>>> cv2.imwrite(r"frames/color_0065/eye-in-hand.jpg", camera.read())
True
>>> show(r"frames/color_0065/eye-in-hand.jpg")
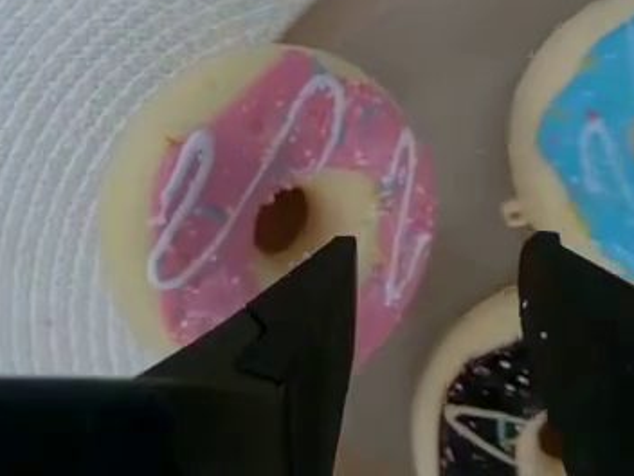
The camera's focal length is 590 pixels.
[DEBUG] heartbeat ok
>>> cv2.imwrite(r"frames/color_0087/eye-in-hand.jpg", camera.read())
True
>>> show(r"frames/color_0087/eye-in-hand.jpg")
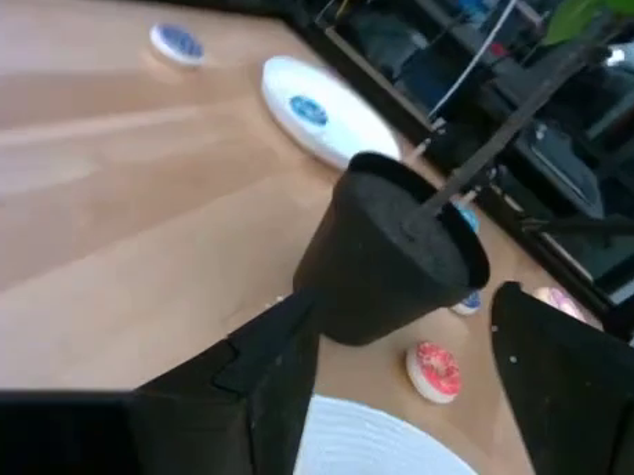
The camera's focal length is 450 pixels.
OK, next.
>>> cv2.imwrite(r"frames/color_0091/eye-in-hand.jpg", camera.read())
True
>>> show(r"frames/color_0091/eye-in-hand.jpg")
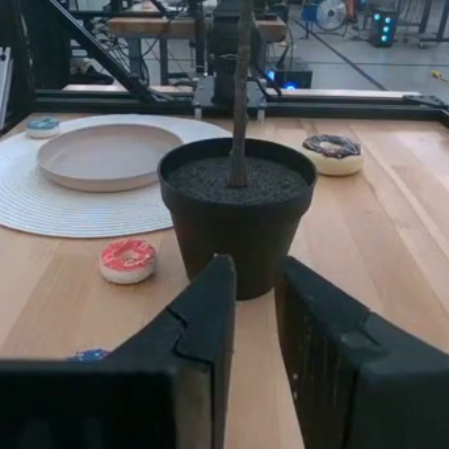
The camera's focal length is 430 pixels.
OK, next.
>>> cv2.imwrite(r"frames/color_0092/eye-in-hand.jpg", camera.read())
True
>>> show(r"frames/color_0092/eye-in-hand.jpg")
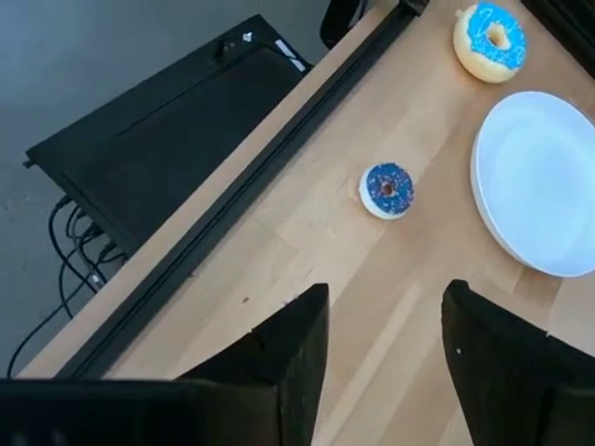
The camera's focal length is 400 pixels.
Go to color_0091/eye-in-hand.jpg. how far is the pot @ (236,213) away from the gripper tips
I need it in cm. roughly 17.2 centimetres
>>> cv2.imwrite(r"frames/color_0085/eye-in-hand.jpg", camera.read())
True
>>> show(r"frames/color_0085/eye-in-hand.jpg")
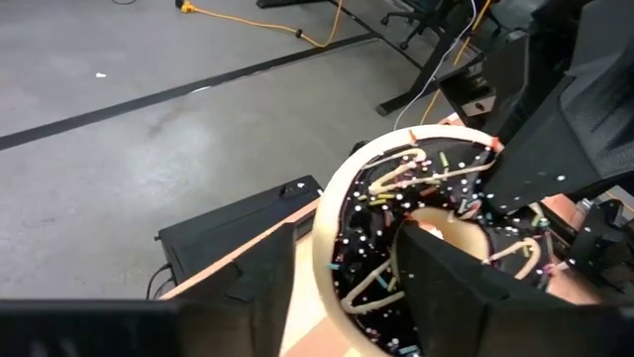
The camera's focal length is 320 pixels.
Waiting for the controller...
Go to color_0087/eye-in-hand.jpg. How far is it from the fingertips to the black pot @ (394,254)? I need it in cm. Looks like 14.7 centimetres.
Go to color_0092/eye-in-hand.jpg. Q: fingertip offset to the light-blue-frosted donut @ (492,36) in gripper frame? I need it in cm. Head 13.8 centimetres right, 10.1 centimetres up and 36.4 centimetres forward.
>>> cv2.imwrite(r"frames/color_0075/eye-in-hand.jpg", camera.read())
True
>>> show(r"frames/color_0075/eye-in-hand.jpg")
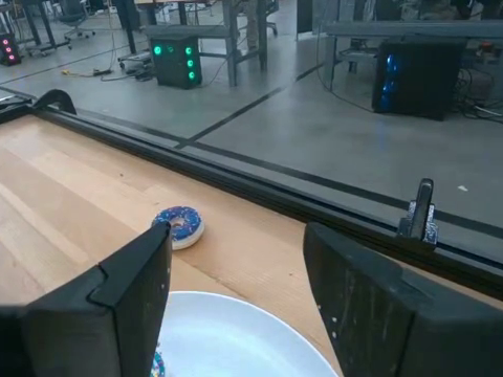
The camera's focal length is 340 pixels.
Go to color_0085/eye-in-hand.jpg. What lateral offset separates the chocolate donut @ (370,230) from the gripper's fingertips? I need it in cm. About 0.7 centimetres right.
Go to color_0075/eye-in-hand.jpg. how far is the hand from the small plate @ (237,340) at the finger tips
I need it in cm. Approximately 12.1 centimetres.
